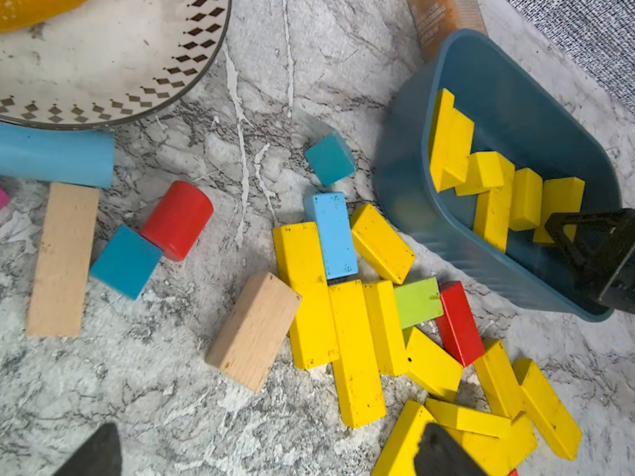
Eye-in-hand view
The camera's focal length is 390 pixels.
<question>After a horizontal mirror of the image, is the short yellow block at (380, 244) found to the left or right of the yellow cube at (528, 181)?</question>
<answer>right</answer>
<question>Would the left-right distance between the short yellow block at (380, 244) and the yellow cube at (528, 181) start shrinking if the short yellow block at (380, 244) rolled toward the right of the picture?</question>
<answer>yes</answer>
